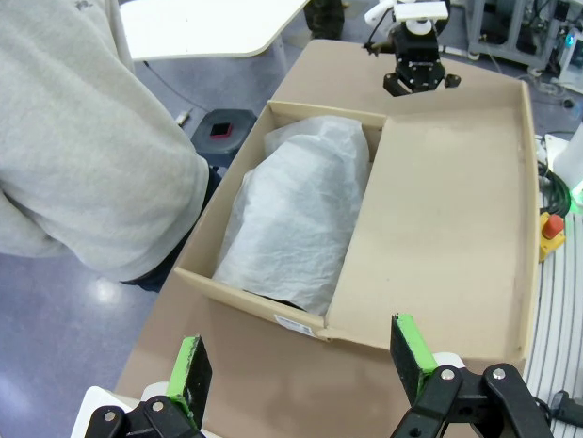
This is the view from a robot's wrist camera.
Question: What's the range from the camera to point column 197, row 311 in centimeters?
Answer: approximately 52.6 centimetres

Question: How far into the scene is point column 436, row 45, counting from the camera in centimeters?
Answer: approximately 45.1 centimetres

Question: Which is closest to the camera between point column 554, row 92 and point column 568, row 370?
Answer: point column 568, row 370

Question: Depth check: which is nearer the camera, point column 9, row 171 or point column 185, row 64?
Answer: point column 9, row 171

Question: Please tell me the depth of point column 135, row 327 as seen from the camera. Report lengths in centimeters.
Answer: approximately 154.8 centimetres

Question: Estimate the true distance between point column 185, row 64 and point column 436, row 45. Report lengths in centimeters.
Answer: approximately 250.8 centimetres

